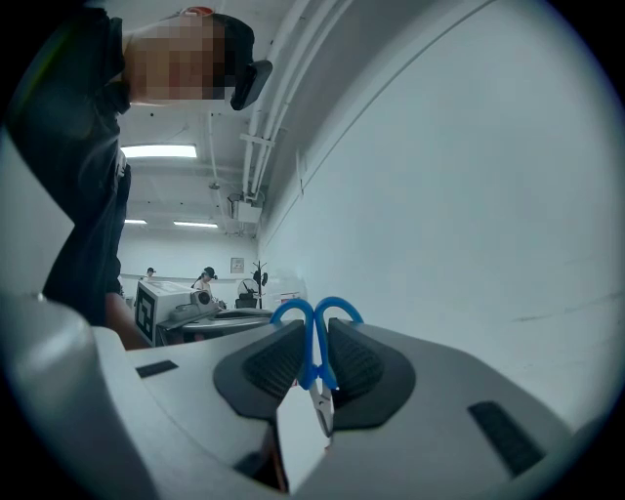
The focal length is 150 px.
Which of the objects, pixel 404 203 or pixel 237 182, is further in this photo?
pixel 237 182

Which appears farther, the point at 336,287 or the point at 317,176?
the point at 317,176

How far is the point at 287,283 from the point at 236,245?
13.937ft

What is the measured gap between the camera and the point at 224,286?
4.24 metres

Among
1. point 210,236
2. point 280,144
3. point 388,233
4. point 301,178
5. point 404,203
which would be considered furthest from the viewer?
point 210,236

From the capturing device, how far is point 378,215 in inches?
23.32

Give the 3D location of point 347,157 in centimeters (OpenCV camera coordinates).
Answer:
(19.2, -53.2, 77.9)

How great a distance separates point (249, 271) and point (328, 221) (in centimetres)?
450.1

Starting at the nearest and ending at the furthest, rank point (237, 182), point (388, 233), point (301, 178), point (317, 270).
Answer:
point (388, 233), point (317, 270), point (301, 178), point (237, 182)

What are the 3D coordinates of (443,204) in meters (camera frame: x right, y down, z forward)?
(0.388, -0.131, 0.351)

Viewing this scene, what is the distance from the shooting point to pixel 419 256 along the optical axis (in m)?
0.43

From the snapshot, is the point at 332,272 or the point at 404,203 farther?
the point at 332,272

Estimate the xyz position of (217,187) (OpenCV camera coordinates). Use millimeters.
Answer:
(-1561, -986, 2029)

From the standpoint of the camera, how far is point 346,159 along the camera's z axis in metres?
0.79

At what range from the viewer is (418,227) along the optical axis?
432 millimetres

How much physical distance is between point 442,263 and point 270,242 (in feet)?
8.60

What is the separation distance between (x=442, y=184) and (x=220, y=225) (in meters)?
4.96

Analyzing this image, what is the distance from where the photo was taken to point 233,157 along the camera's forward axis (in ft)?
7.53

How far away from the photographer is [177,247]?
3.70 m

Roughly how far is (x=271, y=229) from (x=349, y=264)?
215.3 centimetres

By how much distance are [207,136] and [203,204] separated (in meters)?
2.02

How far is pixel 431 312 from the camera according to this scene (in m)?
0.37

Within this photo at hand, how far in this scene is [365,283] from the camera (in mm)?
640
